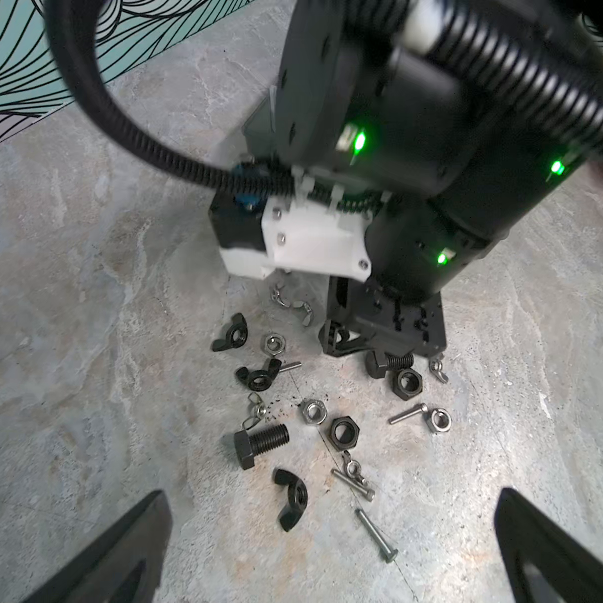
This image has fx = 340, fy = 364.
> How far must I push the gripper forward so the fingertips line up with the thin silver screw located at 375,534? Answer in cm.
9.2 cm or so.
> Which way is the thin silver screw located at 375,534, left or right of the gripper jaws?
Pretty sure it's right.
